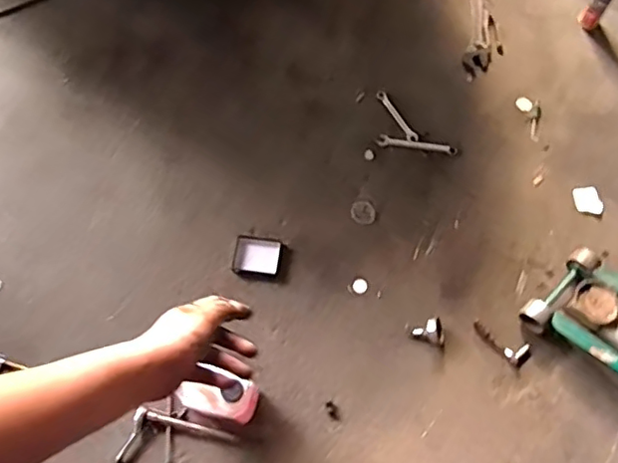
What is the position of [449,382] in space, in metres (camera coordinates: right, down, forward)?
(0.340, 0.369, 1.421)

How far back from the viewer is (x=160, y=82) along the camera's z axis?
178.4 centimetres

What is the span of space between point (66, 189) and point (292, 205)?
60.3 cm

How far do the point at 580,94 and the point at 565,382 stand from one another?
32.88 inches

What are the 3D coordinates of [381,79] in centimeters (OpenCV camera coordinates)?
(21.1, -44.3, 173.9)

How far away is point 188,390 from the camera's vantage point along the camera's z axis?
1.262 meters

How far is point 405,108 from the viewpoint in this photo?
1.702 metres

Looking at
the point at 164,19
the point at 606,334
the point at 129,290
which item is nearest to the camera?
the point at 606,334

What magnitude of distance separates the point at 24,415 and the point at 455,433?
1132mm

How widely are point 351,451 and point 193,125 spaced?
101.4cm

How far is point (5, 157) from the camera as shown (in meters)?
1.604

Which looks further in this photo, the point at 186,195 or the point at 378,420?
the point at 186,195

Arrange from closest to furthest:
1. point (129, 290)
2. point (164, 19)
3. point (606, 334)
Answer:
point (606, 334) < point (129, 290) < point (164, 19)

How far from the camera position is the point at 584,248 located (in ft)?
4.856

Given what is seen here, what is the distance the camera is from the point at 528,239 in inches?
60.28

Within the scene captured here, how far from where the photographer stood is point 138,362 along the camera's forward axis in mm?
526

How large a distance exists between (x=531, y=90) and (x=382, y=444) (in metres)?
1.082

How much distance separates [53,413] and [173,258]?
3.565ft

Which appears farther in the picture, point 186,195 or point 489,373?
point 186,195

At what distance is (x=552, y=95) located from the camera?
5.625 ft

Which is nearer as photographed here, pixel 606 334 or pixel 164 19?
pixel 606 334

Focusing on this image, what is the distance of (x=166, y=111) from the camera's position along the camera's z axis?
5.786 ft

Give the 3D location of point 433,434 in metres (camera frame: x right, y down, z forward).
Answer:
(0.295, 0.483, 1.385)
